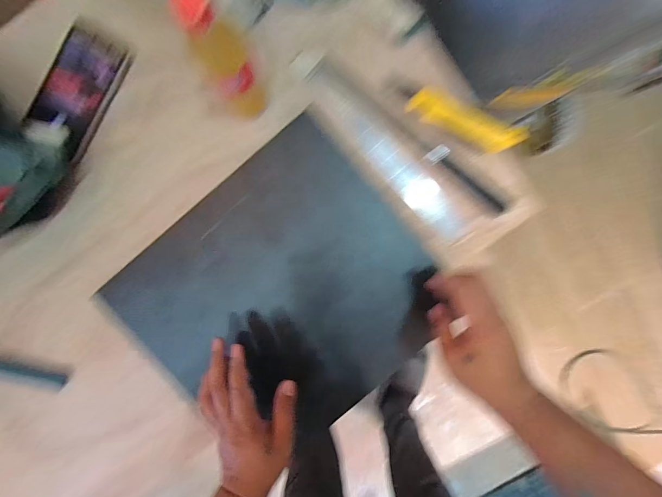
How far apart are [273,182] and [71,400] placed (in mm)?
439

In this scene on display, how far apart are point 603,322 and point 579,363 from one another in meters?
0.15

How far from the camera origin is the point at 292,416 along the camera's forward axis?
36.8 cm

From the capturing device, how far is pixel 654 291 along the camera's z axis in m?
1.00

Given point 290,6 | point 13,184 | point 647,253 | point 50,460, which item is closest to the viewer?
point 13,184

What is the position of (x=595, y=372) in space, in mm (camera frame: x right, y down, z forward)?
(858, 402, 1022)

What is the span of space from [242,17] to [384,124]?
0.21 m

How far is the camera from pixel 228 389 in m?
0.34

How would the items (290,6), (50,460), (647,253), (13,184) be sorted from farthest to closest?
(647,253) > (50,460) > (290,6) > (13,184)

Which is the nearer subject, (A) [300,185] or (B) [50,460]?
(A) [300,185]

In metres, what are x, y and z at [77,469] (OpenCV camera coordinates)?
(-0.399, 0.347, 0.496)

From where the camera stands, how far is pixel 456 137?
16.22 inches

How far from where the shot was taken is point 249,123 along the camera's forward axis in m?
0.42

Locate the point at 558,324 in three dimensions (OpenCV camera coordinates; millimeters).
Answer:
(722, 242, 1000)

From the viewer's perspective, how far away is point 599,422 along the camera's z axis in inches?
39.58

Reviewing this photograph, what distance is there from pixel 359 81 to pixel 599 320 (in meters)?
1.12

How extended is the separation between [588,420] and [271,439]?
116.1 centimetres

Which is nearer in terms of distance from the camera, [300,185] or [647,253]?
[300,185]

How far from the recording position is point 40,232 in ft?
1.36

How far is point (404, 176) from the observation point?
1.405 feet

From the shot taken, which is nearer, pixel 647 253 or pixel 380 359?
pixel 380 359

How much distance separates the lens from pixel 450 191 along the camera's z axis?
42.7cm

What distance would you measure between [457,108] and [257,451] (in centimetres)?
47.1
